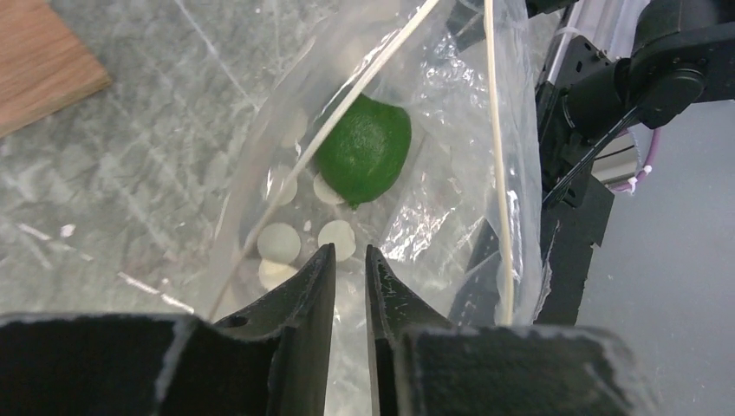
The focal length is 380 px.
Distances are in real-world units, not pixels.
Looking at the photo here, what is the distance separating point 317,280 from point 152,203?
0.181 meters

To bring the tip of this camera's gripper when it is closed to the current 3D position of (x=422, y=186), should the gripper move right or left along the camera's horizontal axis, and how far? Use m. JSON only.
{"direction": "right", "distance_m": 0.053}

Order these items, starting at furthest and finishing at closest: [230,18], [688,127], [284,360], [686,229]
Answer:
[688,127], [686,229], [230,18], [284,360]

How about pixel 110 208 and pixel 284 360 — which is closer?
pixel 284 360

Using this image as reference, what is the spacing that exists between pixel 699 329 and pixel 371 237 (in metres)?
0.404

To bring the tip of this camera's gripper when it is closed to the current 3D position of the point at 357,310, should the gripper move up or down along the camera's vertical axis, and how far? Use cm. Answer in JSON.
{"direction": "down", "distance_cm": 5.6}

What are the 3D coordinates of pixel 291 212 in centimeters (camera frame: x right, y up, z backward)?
(-5.3, -0.2, -26.8)

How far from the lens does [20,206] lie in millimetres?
210

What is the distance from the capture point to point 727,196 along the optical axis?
0.483 m

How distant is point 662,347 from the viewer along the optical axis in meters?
0.385

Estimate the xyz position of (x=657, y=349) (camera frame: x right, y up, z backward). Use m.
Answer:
(0.300, -0.144, -0.381)

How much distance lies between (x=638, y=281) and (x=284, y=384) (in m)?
0.446

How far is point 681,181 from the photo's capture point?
45.1 cm

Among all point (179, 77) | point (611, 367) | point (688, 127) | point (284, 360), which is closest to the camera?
point (611, 367)

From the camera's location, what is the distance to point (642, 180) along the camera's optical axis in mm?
423

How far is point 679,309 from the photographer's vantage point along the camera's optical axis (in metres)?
0.407

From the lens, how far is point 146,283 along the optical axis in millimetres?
226

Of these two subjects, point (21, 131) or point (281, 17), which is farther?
point (281, 17)

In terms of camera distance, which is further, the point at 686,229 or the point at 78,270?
the point at 686,229

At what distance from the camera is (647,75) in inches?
11.46

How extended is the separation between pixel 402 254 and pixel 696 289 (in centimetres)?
37.8

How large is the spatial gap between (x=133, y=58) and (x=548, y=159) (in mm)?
353

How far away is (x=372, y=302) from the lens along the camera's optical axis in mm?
90

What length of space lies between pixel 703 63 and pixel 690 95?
2.2cm

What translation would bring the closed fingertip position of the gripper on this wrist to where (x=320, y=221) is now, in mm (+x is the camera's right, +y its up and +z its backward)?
(-28, 9, -126)

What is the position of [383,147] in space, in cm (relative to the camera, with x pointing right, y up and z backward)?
(1.2, 4.2, -25.3)

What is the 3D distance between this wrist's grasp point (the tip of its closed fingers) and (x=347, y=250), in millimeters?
129
